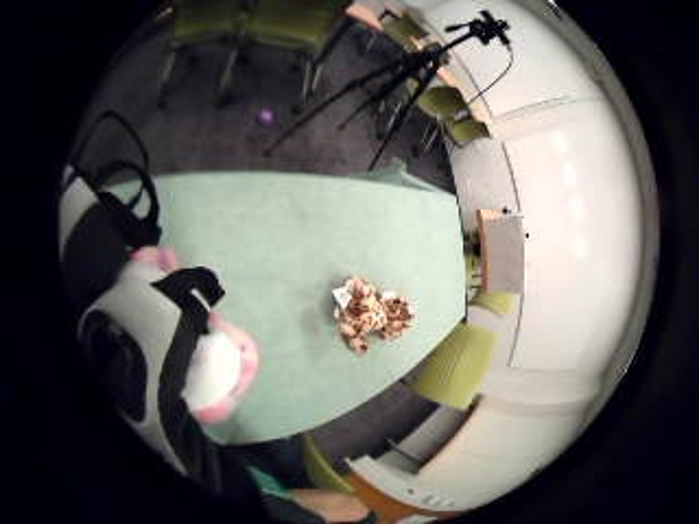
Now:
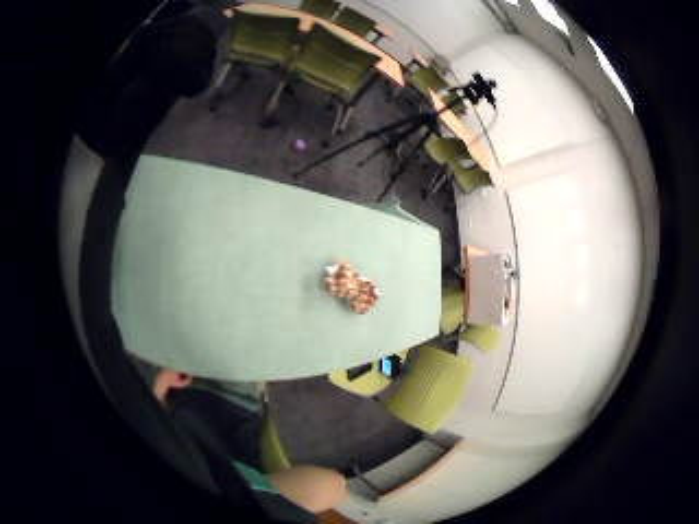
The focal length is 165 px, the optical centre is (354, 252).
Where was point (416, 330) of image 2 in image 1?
[443, 326]
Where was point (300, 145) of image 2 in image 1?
[266, 116]
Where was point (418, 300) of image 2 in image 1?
[446, 290]
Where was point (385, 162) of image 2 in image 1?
[369, 123]
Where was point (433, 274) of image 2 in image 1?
[456, 253]
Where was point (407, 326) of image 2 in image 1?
[437, 324]
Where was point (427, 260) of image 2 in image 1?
[451, 238]
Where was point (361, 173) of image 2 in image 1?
[344, 137]
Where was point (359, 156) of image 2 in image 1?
[339, 115]
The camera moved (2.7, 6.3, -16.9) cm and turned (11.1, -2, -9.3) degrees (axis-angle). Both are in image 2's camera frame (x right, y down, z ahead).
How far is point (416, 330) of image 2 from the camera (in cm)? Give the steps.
Same point in image 1: (443, 326)
Lens distortion: too large to triangulate
Depth ≈ 55.4 cm
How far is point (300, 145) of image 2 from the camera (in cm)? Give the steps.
Same point in image 1: (266, 116)
Lens distortion: too large to triangulate
Depth ≈ 107.3 cm
